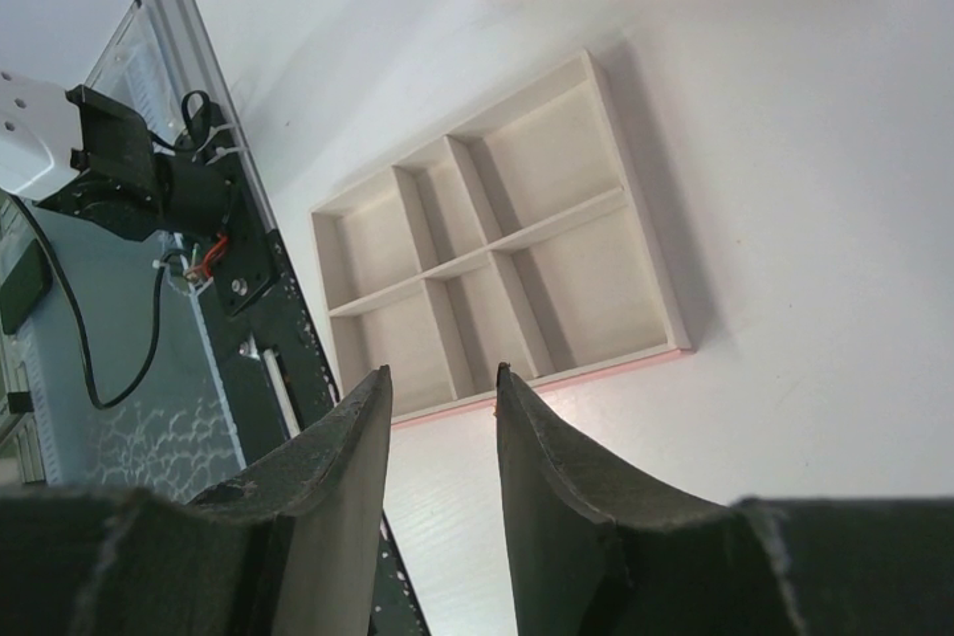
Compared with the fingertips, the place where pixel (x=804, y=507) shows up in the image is lower.
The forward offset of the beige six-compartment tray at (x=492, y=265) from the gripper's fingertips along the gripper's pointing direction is 14 centimetres.
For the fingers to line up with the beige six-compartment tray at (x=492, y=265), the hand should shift 3 centimetres to the right.
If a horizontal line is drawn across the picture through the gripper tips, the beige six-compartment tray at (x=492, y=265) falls above it.
